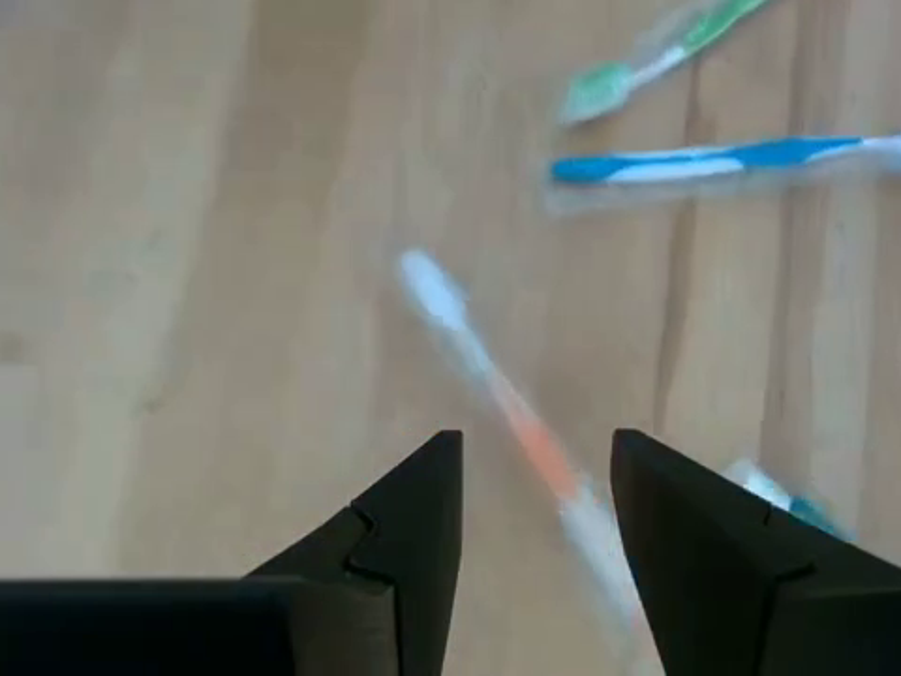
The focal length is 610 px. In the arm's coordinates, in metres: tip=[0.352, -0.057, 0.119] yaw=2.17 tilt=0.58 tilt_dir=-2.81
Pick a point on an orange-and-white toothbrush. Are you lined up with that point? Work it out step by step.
Orange-and-white toothbrush: at (541, 451)
Where the gripper would land: (450, 461)
Gap right in the image: about 0.034 m
Gap up in the image: about 0.004 m
Image right, in the arm's axes = (cos(yaw), sin(yaw)) = (cos(2.17), sin(2.17)) = (-0.564, 0.826)
Image up, in the arm's axes = (-sin(yaw), cos(yaw)) = (-0.826, -0.564)
Move = gap right * image right + gap up * image up = 0.034 * (-0.564, 0.826) + 0.004 * (-0.826, -0.564) = (-0.022, 0.026) m
Target = tip + move = (0.352, -0.057) + (-0.022, 0.026) = (0.330, -0.031) m
Length of the move = sqrt((-0.022)^2 + 0.026^2) = 0.034 m
Lined up (within 0.02 m)? 0.034 >= 0.02, so no
